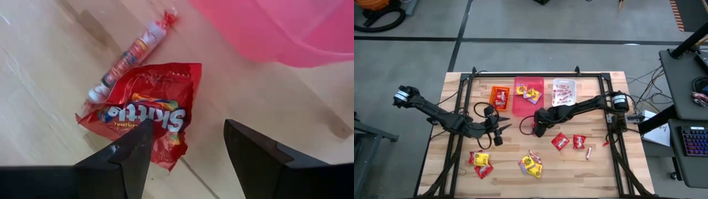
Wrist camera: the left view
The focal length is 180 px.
To center the thin wrapped stick at 130,52 on the gripper's axis, what sideways and vertical motion is required? Give it in cm. Answer: left: 4.0; up: 4.3
what in-plane offset gets the end effector aligned with the pink basket at 287,27 in the wrist cam view
Give it in cm. Answer: right: 5.6; up: 5.8
Fingertips: closer than 1.3 cm to the red candy packet at 150,113? Answer yes or no. Answer: no
Does the TCP fall short of the pink basket at 287,27 after 3 cm along its heading? Answer yes or no. Answer: no
Measured only along the gripper's pointing direction, how far away from the fingertips is the thin wrapped stick at 130,52? Give it in cm. Answer: 2.1
